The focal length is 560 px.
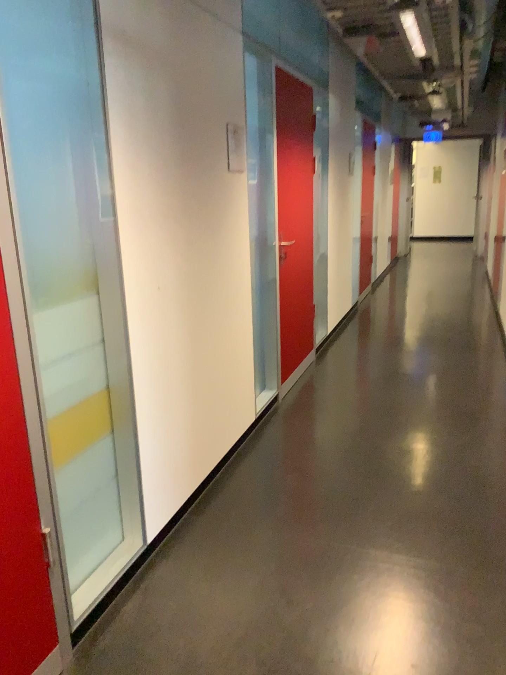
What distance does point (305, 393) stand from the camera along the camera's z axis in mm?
4020

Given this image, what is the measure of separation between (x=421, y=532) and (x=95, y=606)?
4.36 ft

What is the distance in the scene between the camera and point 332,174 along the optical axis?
4.74m

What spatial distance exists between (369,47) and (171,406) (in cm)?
293

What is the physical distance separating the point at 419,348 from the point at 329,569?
314 cm

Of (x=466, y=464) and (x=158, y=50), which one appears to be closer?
(x=158, y=50)

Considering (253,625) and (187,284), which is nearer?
(253,625)

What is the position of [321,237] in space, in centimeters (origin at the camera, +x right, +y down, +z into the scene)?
(57, -77, 462)

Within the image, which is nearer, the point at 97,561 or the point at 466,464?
the point at 97,561

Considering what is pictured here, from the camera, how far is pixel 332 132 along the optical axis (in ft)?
15.2

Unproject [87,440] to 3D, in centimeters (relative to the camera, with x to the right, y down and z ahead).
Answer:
(-58, 39, 197)

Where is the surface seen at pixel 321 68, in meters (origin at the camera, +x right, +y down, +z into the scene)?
(0.53, -2.00, 4.28)

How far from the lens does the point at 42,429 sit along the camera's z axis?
1.58 meters

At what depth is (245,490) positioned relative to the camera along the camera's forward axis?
275 centimetres

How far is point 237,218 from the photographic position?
117 inches

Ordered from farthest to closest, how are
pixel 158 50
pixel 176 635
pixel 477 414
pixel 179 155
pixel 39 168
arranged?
pixel 477 414
pixel 179 155
pixel 158 50
pixel 176 635
pixel 39 168

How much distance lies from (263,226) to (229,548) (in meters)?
1.95

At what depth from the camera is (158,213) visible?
6.88 ft

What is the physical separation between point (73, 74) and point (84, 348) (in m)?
0.88

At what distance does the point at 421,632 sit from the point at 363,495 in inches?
33.4

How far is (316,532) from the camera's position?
2379 millimetres

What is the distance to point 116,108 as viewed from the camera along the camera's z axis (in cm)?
187

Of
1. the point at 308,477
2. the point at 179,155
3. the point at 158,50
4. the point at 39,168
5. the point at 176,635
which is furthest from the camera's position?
the point at 308,477
